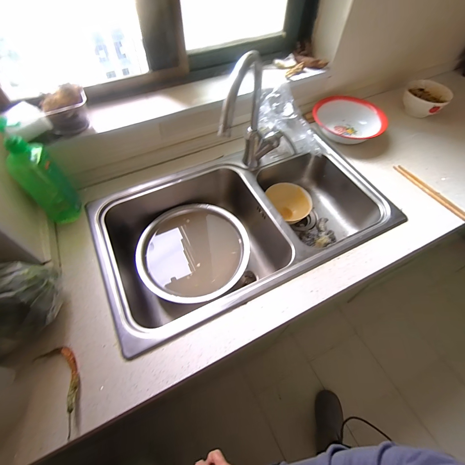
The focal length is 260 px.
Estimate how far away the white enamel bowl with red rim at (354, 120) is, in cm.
90.3
